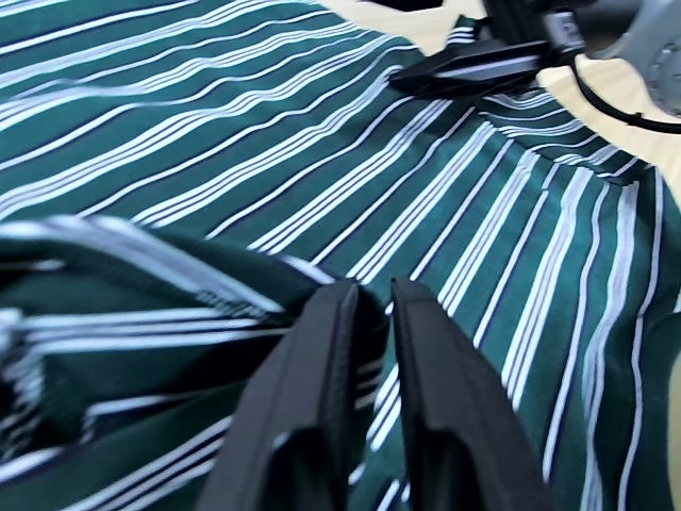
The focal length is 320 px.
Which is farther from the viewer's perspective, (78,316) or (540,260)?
(540,260)

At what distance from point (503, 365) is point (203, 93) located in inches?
9.37

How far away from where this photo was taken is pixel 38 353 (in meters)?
0.101

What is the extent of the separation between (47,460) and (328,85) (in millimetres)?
256

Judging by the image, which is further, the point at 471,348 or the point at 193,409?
the point at 193,409

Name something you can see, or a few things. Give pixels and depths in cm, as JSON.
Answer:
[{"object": "bunched sleeve fabric", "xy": [128, 278], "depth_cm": 10.9}]

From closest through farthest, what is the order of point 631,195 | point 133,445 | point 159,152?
point 133,445
point 159,152
point 631,195

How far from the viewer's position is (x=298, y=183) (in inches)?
7.33

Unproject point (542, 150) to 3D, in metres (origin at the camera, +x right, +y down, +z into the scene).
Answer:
(0.163, -0.104, 0.272)

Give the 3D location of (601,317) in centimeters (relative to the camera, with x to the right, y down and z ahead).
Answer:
(15.2, 2.6, 19.4)

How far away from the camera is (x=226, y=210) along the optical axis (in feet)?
0.539

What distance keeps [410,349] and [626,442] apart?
171mm

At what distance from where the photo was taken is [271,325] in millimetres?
113

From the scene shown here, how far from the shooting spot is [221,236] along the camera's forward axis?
15.6 centimetres

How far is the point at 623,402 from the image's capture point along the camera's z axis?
6.60 inches

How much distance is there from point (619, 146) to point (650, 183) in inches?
2.77

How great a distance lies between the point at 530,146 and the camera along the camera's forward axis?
0.883 ft

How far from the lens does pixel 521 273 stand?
0.199m
